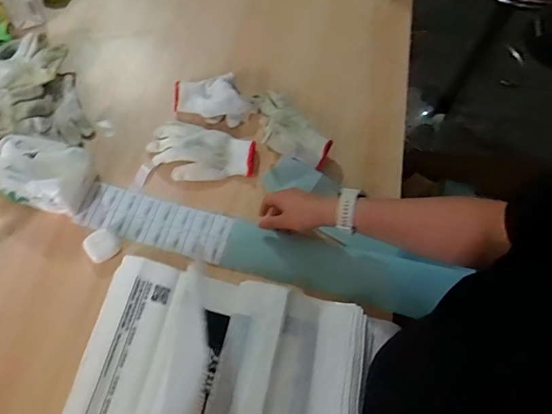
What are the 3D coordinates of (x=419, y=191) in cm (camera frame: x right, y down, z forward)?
(40.2, -4.6, 124.2)

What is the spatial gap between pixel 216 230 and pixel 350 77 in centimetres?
73.7

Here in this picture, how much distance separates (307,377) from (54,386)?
1.144 feet

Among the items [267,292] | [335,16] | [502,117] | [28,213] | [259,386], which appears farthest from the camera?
[502,117]

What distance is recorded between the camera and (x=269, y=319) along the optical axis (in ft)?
1.785

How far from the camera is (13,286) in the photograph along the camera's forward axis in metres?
0.577

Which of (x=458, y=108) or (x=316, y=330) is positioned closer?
(x=316, y=330)

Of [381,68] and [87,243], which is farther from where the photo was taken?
[381,68]

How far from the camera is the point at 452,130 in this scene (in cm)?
186.6

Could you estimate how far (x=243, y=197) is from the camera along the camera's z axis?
2.283ft

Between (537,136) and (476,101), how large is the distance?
31.6cm

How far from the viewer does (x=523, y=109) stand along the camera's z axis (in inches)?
66.13

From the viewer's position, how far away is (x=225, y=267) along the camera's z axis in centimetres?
62.6

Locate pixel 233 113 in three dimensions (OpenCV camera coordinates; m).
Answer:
(-0.077, -0.166, 0.730)

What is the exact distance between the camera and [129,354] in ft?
1.772

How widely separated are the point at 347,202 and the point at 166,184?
0.995 ft

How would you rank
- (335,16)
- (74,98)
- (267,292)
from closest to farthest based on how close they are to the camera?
(267,292), (74,98), (335,16)

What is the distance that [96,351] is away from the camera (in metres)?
0.526

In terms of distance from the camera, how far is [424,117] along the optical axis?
1.720 metres

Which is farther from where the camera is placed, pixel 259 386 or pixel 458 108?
pixel 458 108

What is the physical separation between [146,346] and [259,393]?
166 mm

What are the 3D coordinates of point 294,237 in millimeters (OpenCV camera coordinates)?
(26, 46, 632)

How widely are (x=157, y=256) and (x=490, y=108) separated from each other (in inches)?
60.87
